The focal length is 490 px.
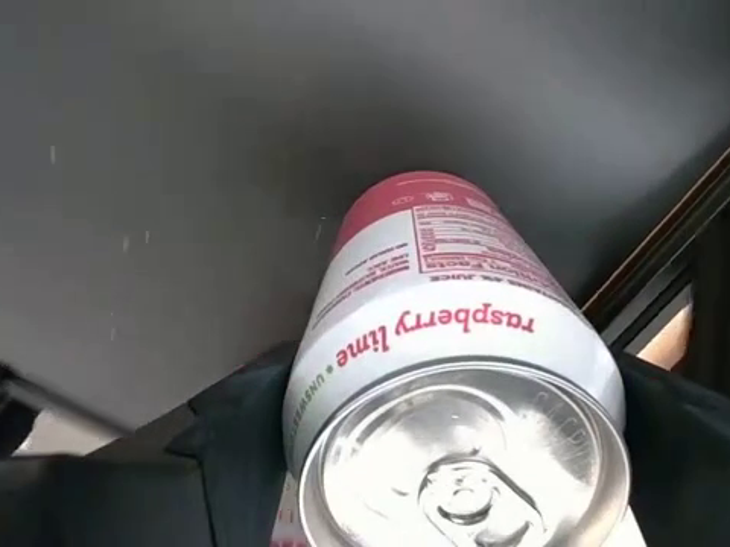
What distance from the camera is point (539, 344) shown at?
0.256 ft

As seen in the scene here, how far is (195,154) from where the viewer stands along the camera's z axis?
0.19 m

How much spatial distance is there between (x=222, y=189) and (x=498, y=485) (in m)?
0.15

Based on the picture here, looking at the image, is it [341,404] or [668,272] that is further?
[668,272]

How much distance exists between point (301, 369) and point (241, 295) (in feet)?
0.41

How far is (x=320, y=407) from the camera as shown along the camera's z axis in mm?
82

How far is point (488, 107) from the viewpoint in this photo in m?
0.18

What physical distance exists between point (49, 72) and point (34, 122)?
0.02 meters

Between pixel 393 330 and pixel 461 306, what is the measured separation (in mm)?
12

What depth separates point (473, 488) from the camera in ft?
0.28

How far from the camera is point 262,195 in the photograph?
0.19 m

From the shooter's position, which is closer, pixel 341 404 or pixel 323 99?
pixel 341 404

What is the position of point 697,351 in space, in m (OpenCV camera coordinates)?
(0.104, 0.025, 0.146)

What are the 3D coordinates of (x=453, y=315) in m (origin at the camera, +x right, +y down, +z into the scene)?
(0.015, 0.007, 0.081)

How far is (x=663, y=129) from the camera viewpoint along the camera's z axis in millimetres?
178

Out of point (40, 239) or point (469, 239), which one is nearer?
point (469, 239)

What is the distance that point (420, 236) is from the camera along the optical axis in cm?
10.7

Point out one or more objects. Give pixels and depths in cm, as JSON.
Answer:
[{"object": "pink can", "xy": [440, 363], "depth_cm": 7.6}]
